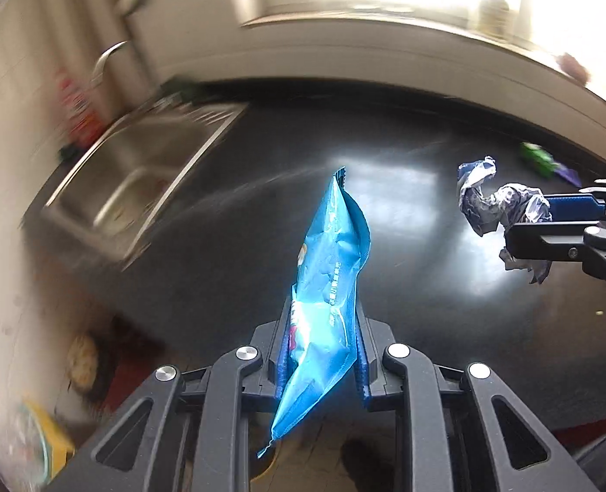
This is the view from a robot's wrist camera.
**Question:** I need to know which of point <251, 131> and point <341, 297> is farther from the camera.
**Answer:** point <251, 131>

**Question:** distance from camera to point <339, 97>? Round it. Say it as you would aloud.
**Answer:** forty-eight centimetres

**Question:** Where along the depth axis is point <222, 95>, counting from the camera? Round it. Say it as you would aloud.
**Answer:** fifty-six centimetres

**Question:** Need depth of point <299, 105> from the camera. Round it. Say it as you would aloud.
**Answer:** forty-eight centimetres

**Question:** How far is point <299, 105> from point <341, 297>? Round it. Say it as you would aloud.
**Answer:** forty-eight centimetres

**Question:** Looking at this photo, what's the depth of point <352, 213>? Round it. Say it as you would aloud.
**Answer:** thirteen centimetres

